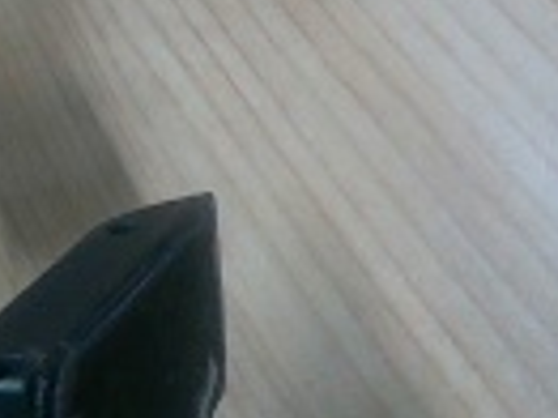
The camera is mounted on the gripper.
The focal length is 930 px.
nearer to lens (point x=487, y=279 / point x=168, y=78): point x=487, y=279
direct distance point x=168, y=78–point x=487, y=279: 67 mm
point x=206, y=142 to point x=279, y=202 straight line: 18 mm
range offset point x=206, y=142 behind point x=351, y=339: 27 mm
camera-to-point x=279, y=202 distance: 140 mm
